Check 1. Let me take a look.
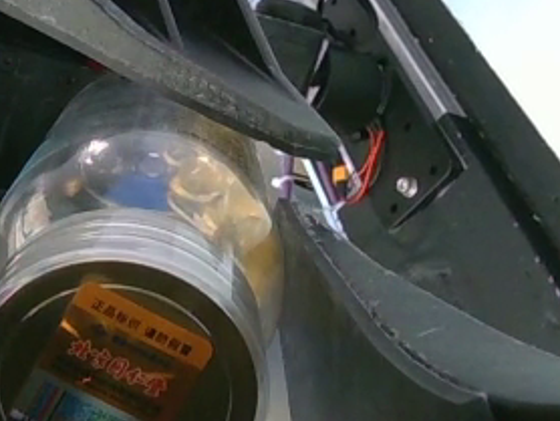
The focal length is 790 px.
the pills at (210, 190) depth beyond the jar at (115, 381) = 2.1 cm
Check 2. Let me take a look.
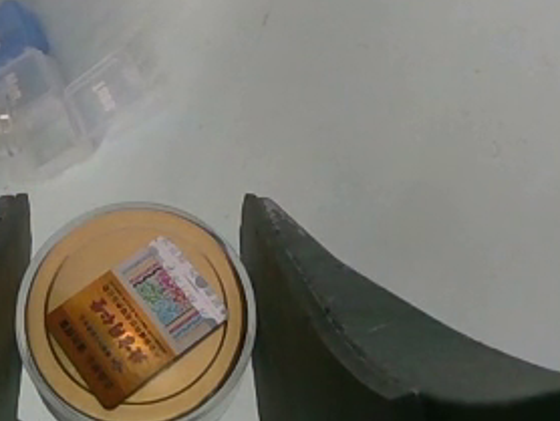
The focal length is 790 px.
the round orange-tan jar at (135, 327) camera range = 12.8 cm
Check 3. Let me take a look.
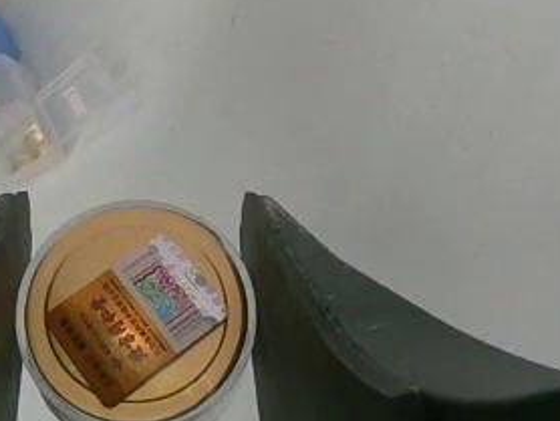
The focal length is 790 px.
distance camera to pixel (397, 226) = 34.1 cm
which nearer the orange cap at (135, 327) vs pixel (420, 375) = Pixel (420, 375)
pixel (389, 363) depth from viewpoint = 7.6 cm
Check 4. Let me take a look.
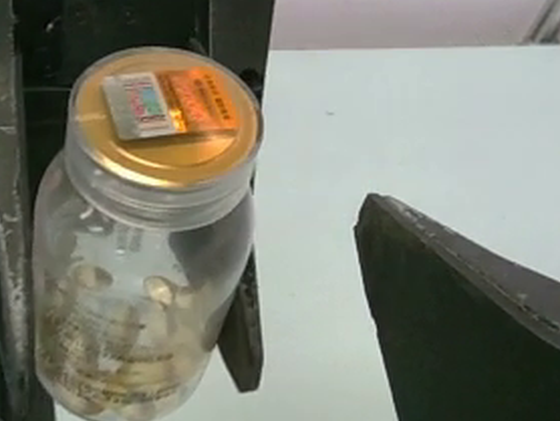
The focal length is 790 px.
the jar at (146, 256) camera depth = 16.6 cm
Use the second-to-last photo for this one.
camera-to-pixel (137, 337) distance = 12.8 cm
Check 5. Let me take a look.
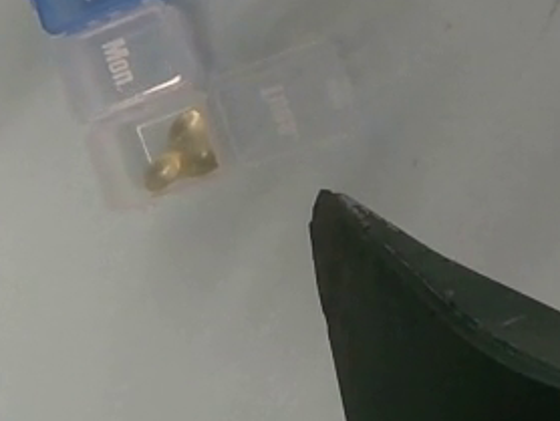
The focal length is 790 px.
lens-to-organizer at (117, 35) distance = 22.2 cm
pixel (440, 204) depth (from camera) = 23.9 cm
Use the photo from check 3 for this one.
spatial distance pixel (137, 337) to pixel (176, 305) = 0.8 cm
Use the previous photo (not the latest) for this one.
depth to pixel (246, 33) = 23.0 cm
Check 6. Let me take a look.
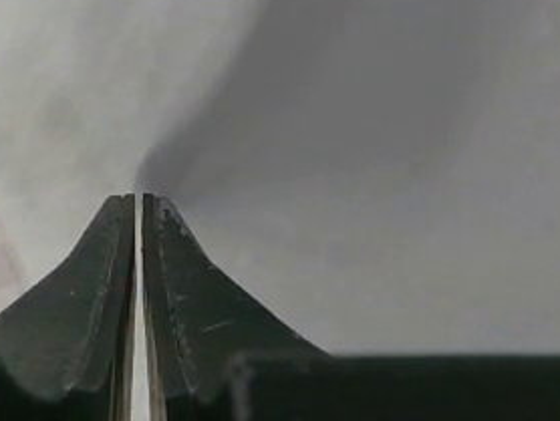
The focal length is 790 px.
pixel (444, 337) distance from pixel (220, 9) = 7.0 cm
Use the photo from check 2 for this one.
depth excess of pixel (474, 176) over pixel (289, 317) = 23.1 cm
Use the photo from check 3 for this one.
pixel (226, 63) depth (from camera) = 35.9 cm
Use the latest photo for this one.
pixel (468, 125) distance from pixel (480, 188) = 1.1 cm
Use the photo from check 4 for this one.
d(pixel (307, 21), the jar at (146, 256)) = 83.7 cm
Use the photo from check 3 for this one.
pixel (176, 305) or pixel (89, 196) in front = Pixel (176, 305)
